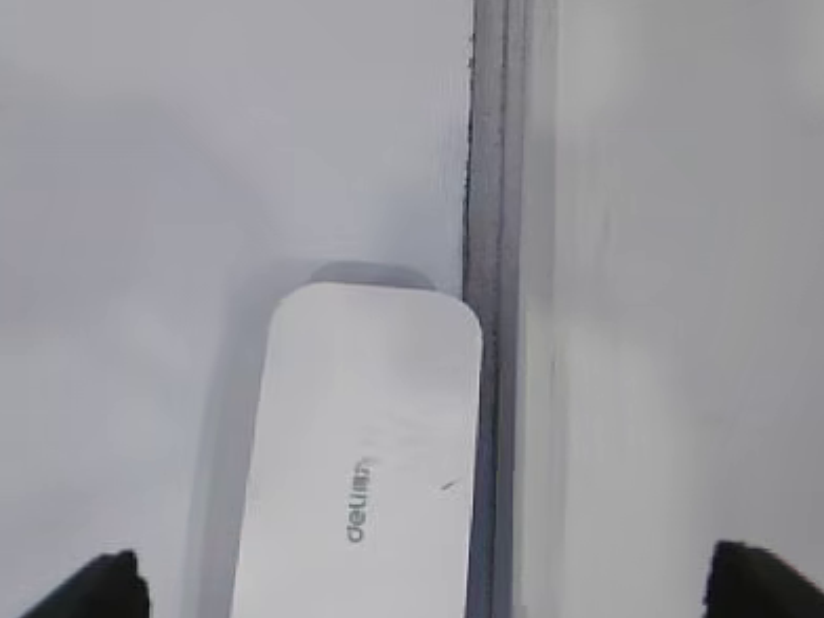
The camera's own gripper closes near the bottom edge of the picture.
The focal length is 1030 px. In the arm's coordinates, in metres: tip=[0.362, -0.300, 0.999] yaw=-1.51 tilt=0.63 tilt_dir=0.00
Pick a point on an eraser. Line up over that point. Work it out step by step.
Eraser: pixel (352, 522)
Going straight down, the gripper lands at: (388, 614)
Gap right in the picture ≈ -0.010 m
Gap up in the picture ≈ 0.025 m
Picture right, in the arm's axes = (cos(yaw), sin(yaw)) = (cos(-1.51), sin(-1.51)) = (0.061, -0.998)
Picture up, in the arm's axes = (-sin(yaw), cos(yaw)) = (0.998, 0.061)
Move = gap right × picture right + gap up × picture up = -0.010 × (0.061, -0.998) + 0.025 × (0.998, 0.061) = (0.024, 0.012) m
New position = tip + move = (0.362, -0.300) + (0.024, 0.012) = (0.386, -0.288) m
Distance to move = √(0.024² + 0.012²) = 0.027 m
Lined up already (within 0.02 m)? 0.027 ≥ 0.02, so no
